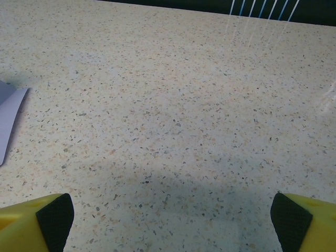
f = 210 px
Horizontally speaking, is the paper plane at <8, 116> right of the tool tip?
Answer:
No.
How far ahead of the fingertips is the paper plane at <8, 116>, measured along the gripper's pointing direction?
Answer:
The along-axis distance from the fingertips to the paper plane at <8, 116> works out to 12.5 centimeters.
